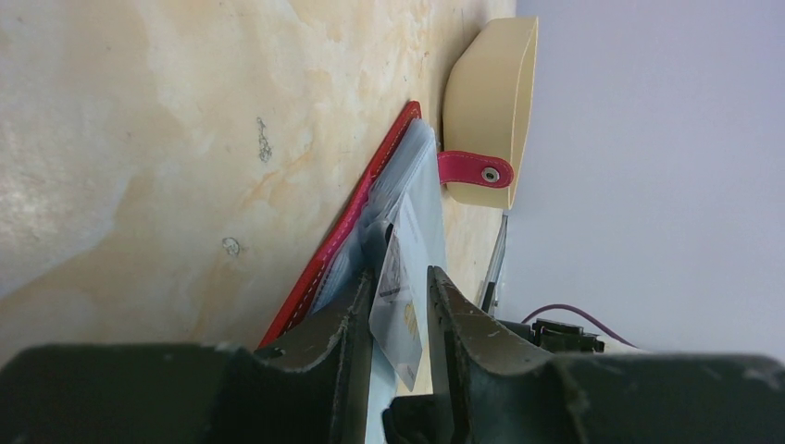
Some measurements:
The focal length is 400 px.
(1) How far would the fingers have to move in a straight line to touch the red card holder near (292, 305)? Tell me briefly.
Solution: About 4.9 centimetres from the red card holder near (292, 305).
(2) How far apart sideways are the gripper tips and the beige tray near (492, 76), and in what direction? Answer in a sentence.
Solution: That's 5.2 centimetres right.
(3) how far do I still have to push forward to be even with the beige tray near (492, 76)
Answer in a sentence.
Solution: The beige tray near (492, 76) is 12.7 centimetres ahead.
